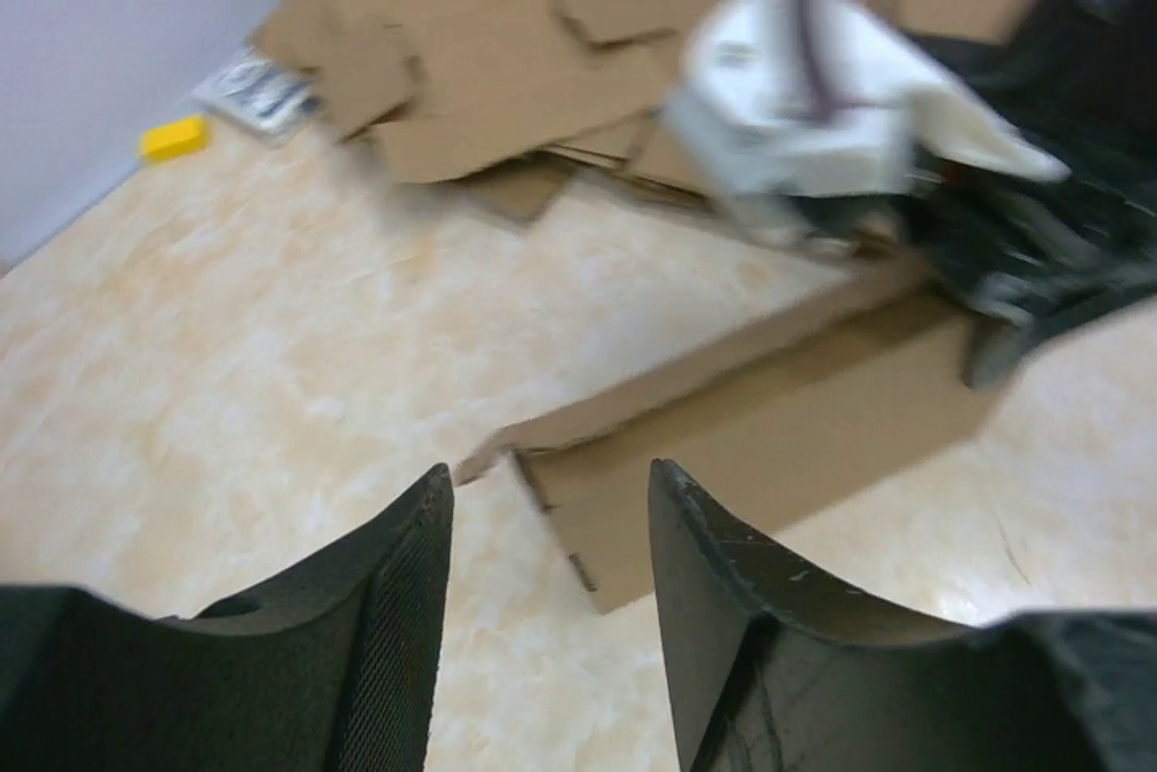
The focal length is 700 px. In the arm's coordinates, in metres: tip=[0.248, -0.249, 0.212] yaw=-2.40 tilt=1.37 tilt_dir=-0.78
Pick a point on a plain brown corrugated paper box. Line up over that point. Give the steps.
Plain brown corrugated paper box: at (801, 409)
Spot straight below the gripper: (646, 627)
Gap right in the image ≈ 0.065 m
Gap up in the image ≈ 0.049 m
Image right, in the arm's axes = (cos(yaw), sin(yaw)) = (cos(-2.40), sin(-2.40)) = (-0.737, -0.675)
Image up, in the arm's axes = (-sin(yaw), cos(yaw)) = (0.675, -0.737)
Move = gap right × image right + gap up × image up = 0.065 × (-0.737, -0.675) + 0.049 × (0.675, -0.737) = (-0.015, -0.080) m
Target = tip + move = (0.248, -0.249) + (-0.015, -0.080) = (0.233, -0.329) m
Distance to move = √((-0.015)² + (-0.080)²) = 0.081 m
Lined up to begin with (within 0.02 m)? 0.081 ≥ 0.02, so no
